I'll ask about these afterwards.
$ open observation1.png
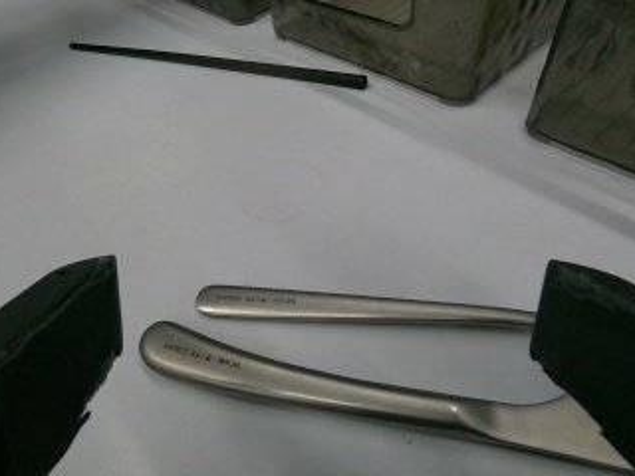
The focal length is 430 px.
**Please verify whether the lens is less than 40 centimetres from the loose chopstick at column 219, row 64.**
Yes.

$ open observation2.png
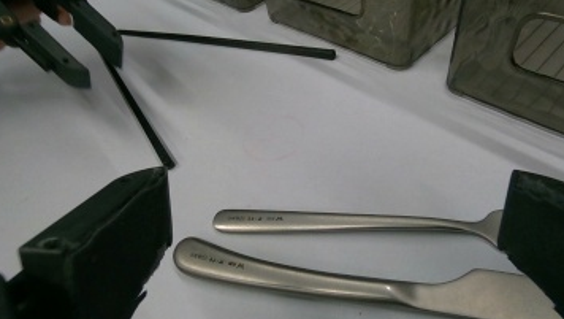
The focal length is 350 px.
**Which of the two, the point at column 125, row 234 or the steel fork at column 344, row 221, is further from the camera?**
Of the point at column 125, row 234 and the steel fork at column 344, row 221, the camera is farther from the steel fork at column 344, row 221.

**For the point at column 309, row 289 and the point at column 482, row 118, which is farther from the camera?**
Seen from the camera, of the point at column 309, row 289 and the point at column 482, row 118 the further one is the point at column 482, row 118.

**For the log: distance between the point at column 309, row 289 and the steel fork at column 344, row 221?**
Taking depth into account, the point at column 309, row 289 and the steel fork at column 344, row 221 are 3.6 centimetres apart.

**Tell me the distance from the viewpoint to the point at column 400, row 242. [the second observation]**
Looking through the camera, the point at column 400, row 242 is about 15.8 centimetres away.

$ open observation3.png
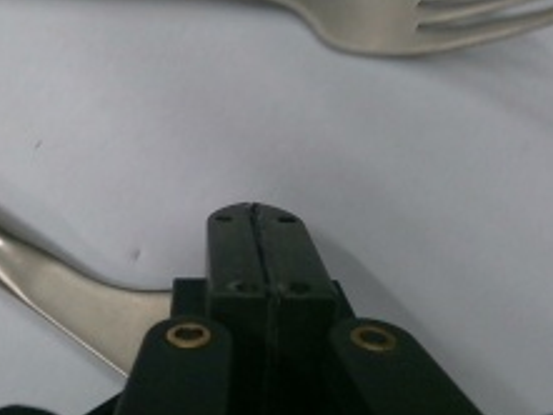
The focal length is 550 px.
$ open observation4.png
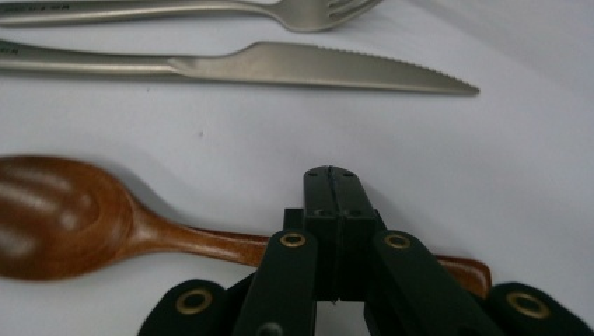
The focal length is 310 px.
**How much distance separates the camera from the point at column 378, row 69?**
From where the picture was taken, the point at column 378, row 69 is about 12.8 centimetres away.

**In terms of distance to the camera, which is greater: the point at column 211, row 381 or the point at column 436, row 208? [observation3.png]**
Ranking the point at column 211, row 381 and the point at column 436, row 208 by depth, the farther comes out as the point at column 436, row 208.

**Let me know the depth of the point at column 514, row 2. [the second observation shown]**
The depth of the point at column 514, row 2 is 15.3 centimetres.

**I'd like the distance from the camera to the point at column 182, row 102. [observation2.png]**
The point at column 182, row 102 sits 26.2 centimetres from the camera.

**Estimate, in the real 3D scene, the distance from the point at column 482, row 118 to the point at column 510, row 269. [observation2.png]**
The actual distance between the point at column 482, row 118 and the point at column 510, row 269 is close to 9.2 centimetres.

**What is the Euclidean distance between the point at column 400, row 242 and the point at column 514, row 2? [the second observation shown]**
The distance of the point at column 400, row 242 from the point at column 514, row 2 is about 12.4 centimetres.

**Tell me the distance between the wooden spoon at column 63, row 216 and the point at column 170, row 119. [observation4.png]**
The segment joining the wooden spoon at column 63, row 216 and the point at column 170, row 119 has a length of 5.0 centimetres.

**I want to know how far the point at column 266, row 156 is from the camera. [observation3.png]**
Seen from the camera, the point at column 266, row 156 lies at a depth of 11.6 centimetres.

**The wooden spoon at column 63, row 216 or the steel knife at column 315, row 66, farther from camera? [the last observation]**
Checking the wooden spoon at column 63, row 216 against the steel knife at column 315, row 66, the farther from the camera turns out to be the steel knife.

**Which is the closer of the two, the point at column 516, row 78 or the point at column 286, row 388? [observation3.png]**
Of the point at column 516, row 78 and the point at column 286, row 388, the one in front from the camera's view is the point at column 286, row 388.

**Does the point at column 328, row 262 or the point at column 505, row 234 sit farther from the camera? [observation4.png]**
Checking the point at column 328, row 262 against the point at column 505, row 234, the farther from the camera turns out to be the point at column 505, row 234.

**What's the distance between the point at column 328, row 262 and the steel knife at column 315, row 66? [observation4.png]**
A straight line from the point at column 328, row 262 to the steel knife at column 315, row 66 would be 8.5 centimetres long.

